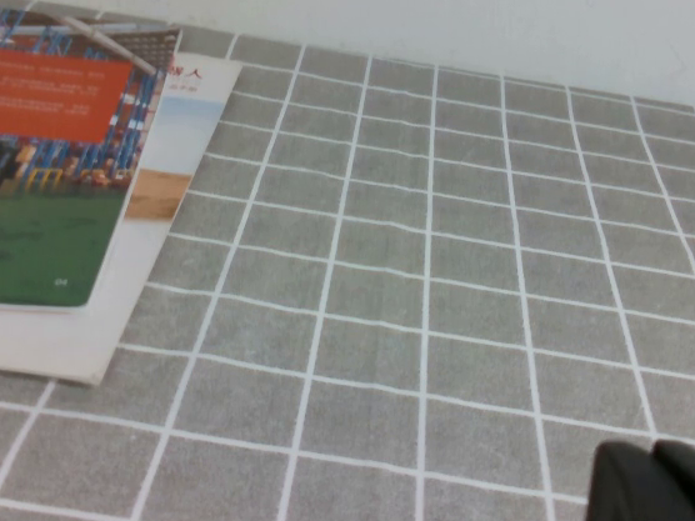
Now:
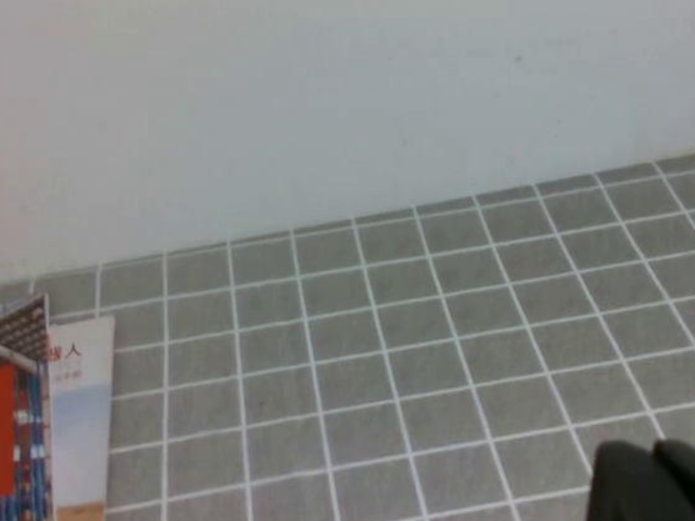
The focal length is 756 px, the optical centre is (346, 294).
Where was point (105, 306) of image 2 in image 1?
[234, 60]
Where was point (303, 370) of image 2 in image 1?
[420, 159]
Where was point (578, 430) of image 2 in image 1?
out of view
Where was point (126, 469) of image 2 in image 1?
[219, 170]
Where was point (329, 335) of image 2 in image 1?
[454, 144]
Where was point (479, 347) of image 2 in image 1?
[611, 196]
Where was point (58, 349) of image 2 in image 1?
[180, 68]
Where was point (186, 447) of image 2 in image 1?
[285, 174]
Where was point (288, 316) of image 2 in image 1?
[415, 121]
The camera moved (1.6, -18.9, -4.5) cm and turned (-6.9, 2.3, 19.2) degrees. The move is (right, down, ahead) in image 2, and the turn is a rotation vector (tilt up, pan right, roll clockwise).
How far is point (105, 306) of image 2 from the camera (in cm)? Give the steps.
Match in image 1: (234, 60)
Lens distortion: small
Corrected for the turn = (234, 60) rotated by (6.9, -2.3, -19.2) degrees = (108, 14)
Disparity in y = 14 − 306 = -292 px
Pixels from centre = 14 − 294 = -280 px
Depth = (focal length × move down − pixels from centre × move ahead) ÷ disparity = (756 × (-18.9) − (-280) × (-4.5)) ÷ (-292) = (-14288.4 − 1260) ÷ (-292) = -15548.4 ÷ (-292) = 53.2 cm
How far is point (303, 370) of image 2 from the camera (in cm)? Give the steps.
Match in image 1: (420, 159)
Lens distortion: small
Corrected for the turn = (420, 159) rotated by (6.9, -2.3, -19.2) degrees = (327, 52)
Disparity in y = 52 − 370 = -318 px
Pixels from centre = 52 − 294 = -242 px
Depth = (focal length × move down − pixels from centre × move ahead) ÷ disparity = (756 × (-18.9) − (-242) × (-4.5)) ÷ (-318) = (-14288.4 − 1089) ÷ (-318) = -15377.4 ÷ (-318) = 48.4 cm
